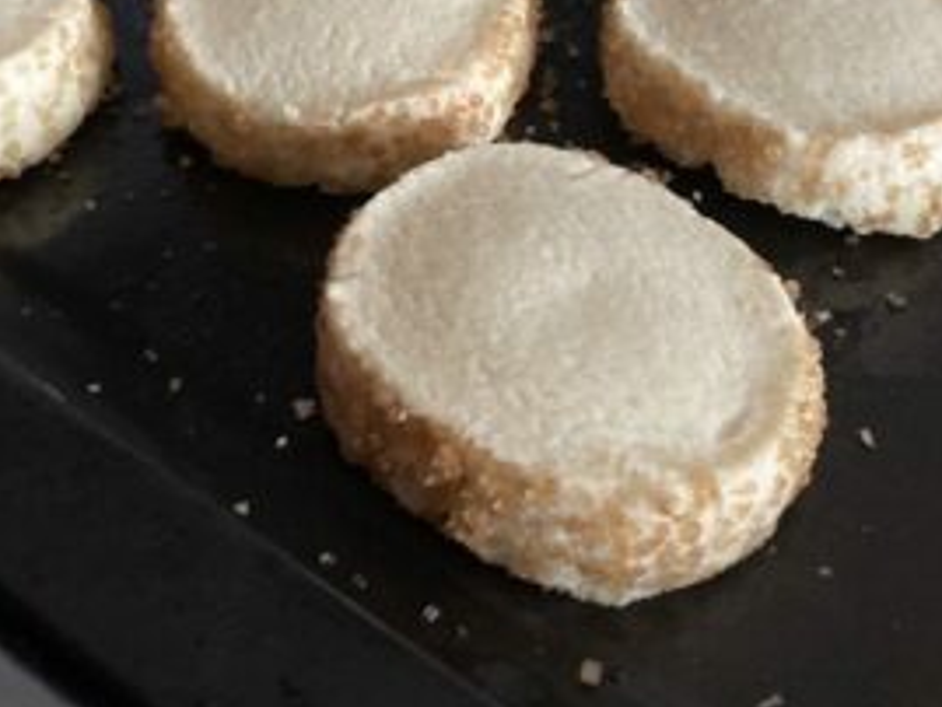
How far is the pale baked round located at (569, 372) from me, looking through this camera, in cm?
The distance from the camera to the pale baked round located at (569, 372) is 33.0 centimetres.
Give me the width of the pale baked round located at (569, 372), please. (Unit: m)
The pale baked round located at (569, 372) measures 0.052 metres across.
